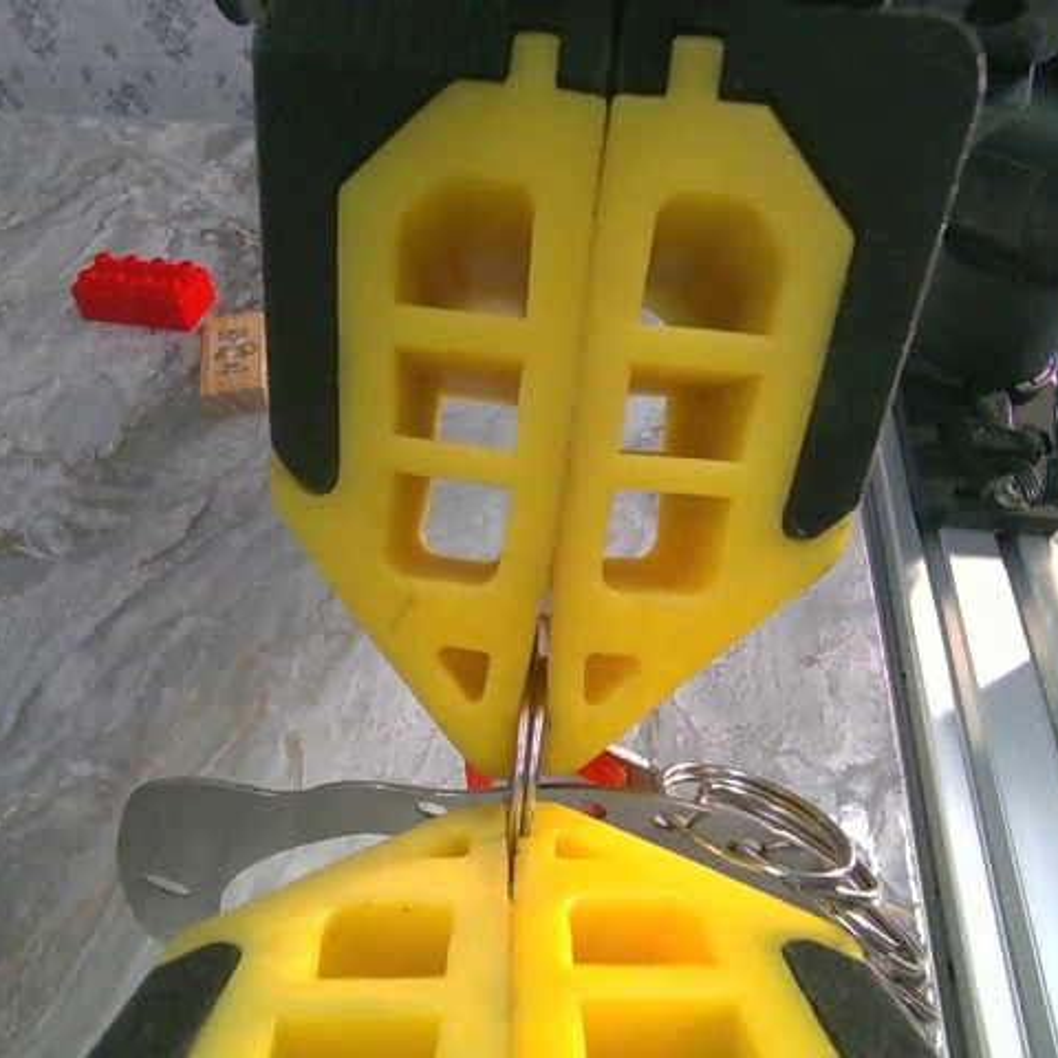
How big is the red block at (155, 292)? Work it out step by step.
Actual span ≈ 7.1 cm
Edges: (74, 286), (214, 298)
Apparent span = √((214 - 74)² + (298 - 286)²) = 141 px
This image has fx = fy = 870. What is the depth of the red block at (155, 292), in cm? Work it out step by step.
Depth = focal length × actual span / apparent span = 870 × 7.1 / 141 = 43.8 cm
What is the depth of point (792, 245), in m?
0.066
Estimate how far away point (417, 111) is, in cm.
6.4
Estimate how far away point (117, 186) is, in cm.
55.3
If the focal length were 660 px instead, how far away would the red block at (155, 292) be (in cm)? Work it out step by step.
Depth = focal length × actual span / apparent span = 660 × 7.1 / 141 = 33.2 cm
